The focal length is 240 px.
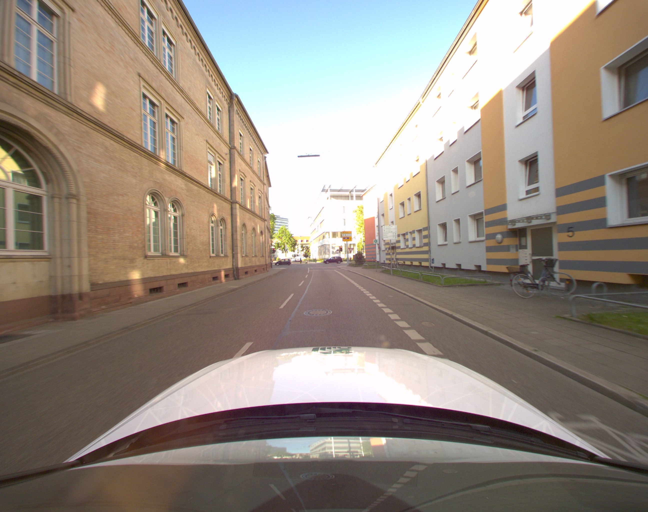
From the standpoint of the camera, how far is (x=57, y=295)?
665 cm

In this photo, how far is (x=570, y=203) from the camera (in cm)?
723

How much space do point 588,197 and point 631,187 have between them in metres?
0.78

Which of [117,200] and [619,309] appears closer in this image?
[619,309]

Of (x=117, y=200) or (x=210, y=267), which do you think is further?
(x=210, y=267)

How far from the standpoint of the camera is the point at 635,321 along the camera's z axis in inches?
169

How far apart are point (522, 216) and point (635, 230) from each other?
3405mm

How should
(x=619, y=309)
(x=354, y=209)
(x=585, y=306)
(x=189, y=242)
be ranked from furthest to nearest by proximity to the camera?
(x=354, y=209) > (x=189, y=242) > (x=585, y=306) > (x=619, y=309)

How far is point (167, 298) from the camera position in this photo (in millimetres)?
10166

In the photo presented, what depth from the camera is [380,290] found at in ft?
34.6

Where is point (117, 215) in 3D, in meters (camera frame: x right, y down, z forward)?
(-7.20, -1.30, 8.26)

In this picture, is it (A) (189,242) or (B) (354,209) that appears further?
(B) (354,209)

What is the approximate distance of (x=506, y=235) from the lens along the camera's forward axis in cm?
981

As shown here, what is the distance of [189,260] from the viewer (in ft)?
41.3

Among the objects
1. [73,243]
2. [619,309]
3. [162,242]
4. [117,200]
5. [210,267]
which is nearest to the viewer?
[619,309]

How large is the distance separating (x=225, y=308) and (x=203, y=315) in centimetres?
108

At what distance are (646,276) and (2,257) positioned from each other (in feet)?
49.7

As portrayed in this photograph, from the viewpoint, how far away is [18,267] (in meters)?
5.87

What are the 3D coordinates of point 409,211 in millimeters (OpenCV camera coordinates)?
(6867, -3565, 20536)

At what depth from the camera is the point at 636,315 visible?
4.58m

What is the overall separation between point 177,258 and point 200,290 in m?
2.10

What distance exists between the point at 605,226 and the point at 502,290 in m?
3.13

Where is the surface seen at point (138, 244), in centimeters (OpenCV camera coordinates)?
(-716, -38, 915)
